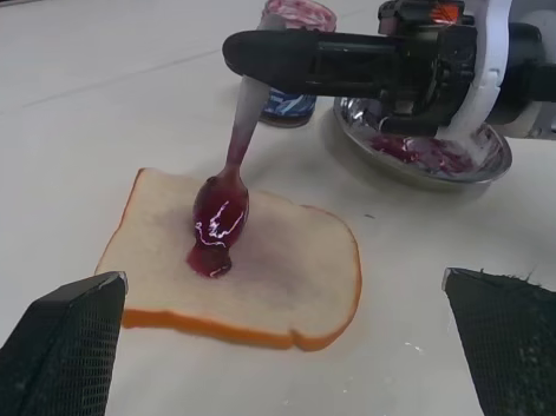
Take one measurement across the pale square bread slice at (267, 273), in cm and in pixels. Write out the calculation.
Real size ≈ 13.2 cm
Opposite edges: (110, 241), (359, 293)
Size in the image = sqrt((359 - 110)^2 + (293 - 241)^2) = 254 px
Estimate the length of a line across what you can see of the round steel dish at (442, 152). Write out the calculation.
Real size ≈ 12.0 cm
Opposite edges: (344, 131), (509, 167)
Size in the image = sqrt((509 - 344)^2 + (167 - 131)^2) = 169 px
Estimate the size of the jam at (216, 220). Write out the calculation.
Real size ≈ 5.8 cm
Opposite edges: (199, 274), (235, 165)
Size in the image = sqrt((235 - 199)^2 + (274 - 165)^2) = 115 px
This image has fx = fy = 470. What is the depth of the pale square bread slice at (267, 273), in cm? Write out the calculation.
Depth = focal length * real size / size in the image = 470 * 13.2 / 254 = 24.4 cm
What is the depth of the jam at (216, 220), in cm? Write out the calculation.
Depth = focal length * real size / size in the image = 470 * 5.8 / 115 = 23.7 cm
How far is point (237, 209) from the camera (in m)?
0.24
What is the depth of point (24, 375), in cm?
6.2
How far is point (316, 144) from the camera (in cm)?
34.8
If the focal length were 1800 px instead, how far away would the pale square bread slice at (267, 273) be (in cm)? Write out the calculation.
Depth = focal length * real size / size in the image = 1800 * 13.2 / 254 = 93.5 cm
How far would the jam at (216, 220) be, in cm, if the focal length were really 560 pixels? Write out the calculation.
Depth = focal length * real size / size in the image = 560 * 5.8 / 115 = 28.2 cm
